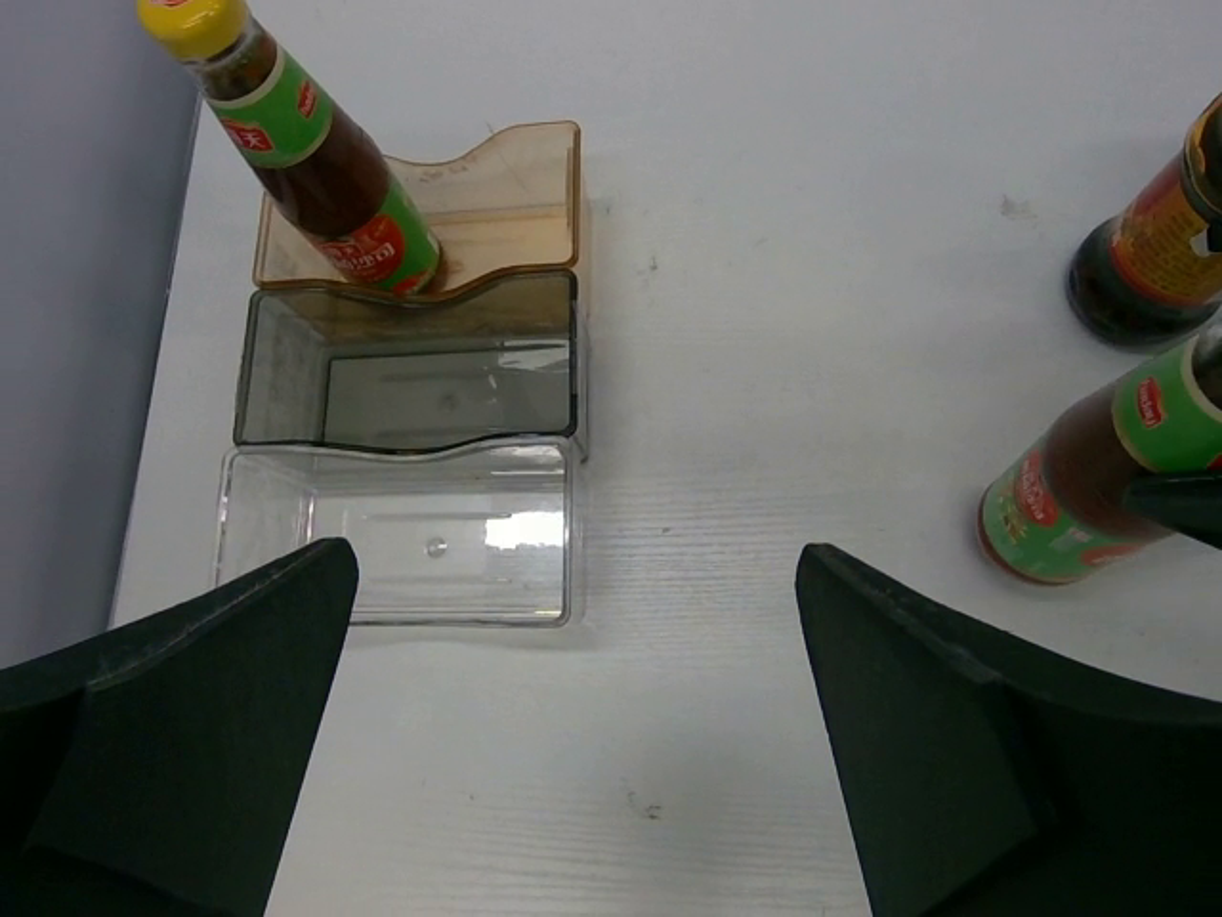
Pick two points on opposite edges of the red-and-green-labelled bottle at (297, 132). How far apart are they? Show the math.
Real size ≈ 4.2 cm
Edges: (250, 167), (335, 105)
Apparent size = √((335 - 250)² + (167 - 105)²) = 105 px
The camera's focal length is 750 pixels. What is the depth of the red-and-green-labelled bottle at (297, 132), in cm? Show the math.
Distance from the camera = focal length × real size / apparent size = 750 × 4.2 / 105 = 30.0 cm
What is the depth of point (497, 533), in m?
0.378
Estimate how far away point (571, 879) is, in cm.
33.4
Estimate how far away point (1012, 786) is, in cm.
7.2
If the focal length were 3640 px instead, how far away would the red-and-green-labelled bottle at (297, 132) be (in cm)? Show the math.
Distance from the camera = focal length × real size / apparent size = 3640 × 4.2 / 105 = 145.6 cm
